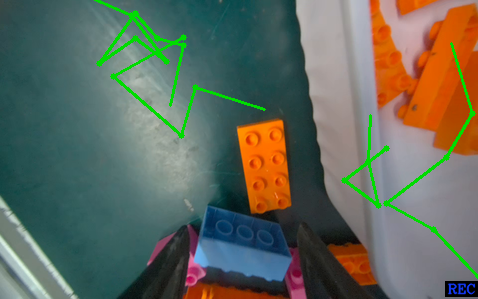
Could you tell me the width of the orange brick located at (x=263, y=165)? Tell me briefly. Around 32 mm, I'd say.
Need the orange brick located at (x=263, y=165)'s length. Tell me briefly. Best guess, 64 mm.
